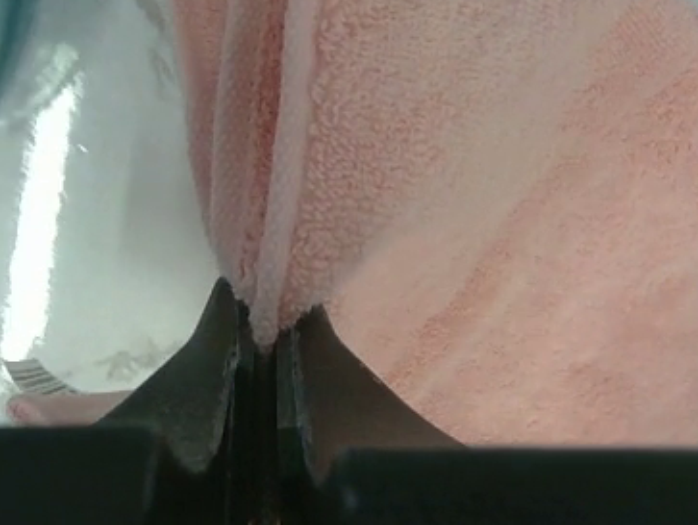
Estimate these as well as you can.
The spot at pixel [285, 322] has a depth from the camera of twelve centimetres.
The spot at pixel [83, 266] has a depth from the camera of twenty-eight centimetres.
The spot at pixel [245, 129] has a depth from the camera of thirteen centimetres.
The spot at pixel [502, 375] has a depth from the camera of thirty centimetres.
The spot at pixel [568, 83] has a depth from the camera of twenty-three centimetres.
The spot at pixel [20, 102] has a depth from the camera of twenty-six centimetres.
